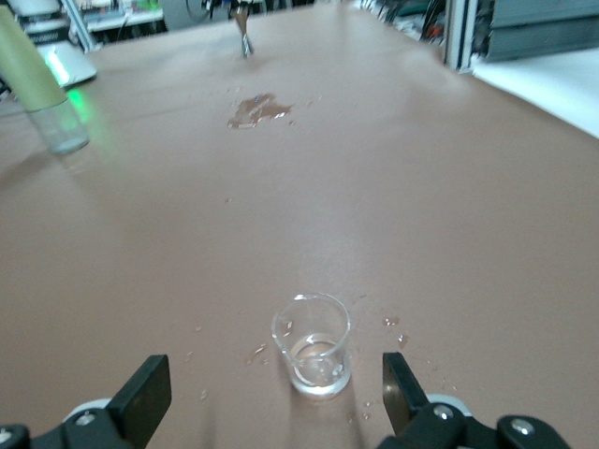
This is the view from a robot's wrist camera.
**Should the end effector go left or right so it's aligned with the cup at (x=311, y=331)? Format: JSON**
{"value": "right"}

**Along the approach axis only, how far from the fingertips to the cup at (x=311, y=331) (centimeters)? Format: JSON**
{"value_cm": 12.7}

